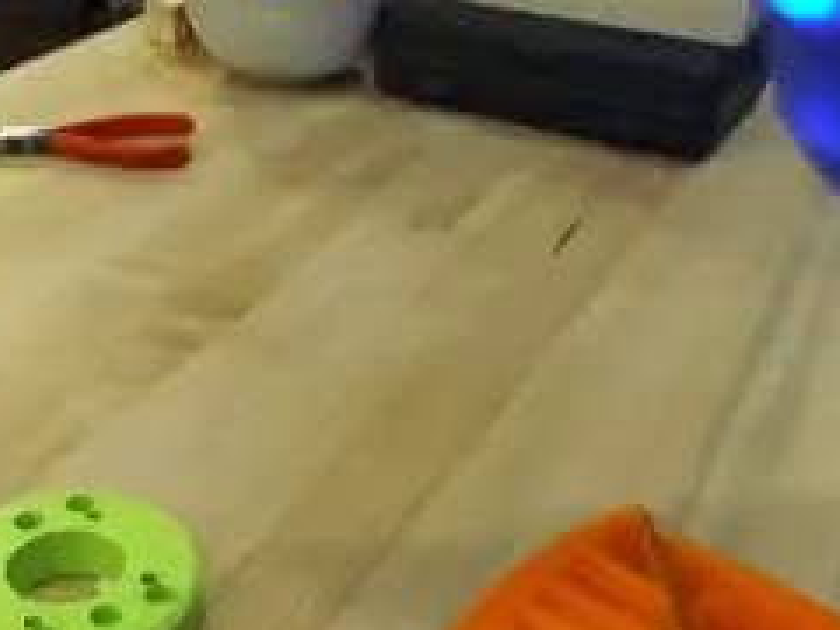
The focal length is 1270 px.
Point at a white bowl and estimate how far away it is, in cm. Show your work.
Location: (288, 36)
Edge pixels: (190, 7), (379, 7)
Size in pixels = 379 - 190 = 189 px
True size ≈ 12.3 cm
Depth = focal length × true size / size in pixels = 1270 × 12.3 / 189 = 82.7 cm
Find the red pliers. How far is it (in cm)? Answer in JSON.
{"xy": [110, 141], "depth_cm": 75.3}
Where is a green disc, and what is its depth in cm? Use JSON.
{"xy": [61, 575], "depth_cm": 43.2}
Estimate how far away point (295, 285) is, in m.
0.629
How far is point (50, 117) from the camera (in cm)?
80.5
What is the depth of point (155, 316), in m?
0.597
